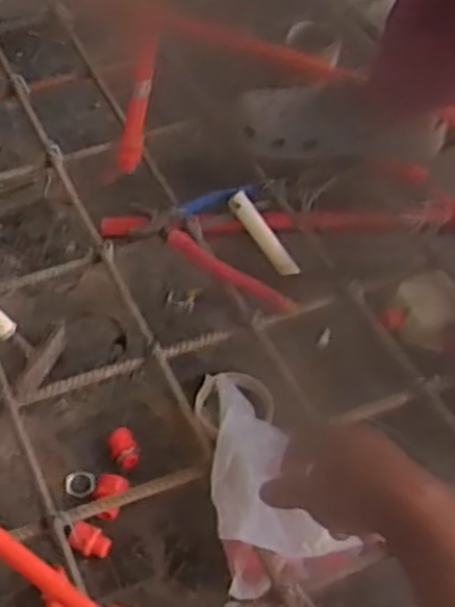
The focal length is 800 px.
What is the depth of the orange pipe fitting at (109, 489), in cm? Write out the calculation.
Edge pixels: (109, 473), (109, 520)
Physical size ≈ 5.0 cm
Size in pixels = 520 - 473 = 47 px
Distance = focal length · physical size / size in pixels = 800 · 5.0 / 47 = 85.1 cm
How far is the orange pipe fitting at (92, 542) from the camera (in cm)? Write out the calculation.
Edge pixels: (68, 539), (110, 539)
Physical size ≈ 4.4 cm
Size in pixels = 110 - 68 = 42 px
Distance = focal length · physical size / size in pixels = 800 · 4.4 / 42 = 83.8 cm
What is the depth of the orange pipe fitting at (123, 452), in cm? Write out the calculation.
Edge pixels: (123, 426), (124, 471)
Physical size ≈ 5.1 cm
Size in pixels = √((124 - 123)² + (471 - 426)²) = 45 px
Distance = focal length · physical size / size in pixels = 800 · 5.1 / 45 = 90.7 cm
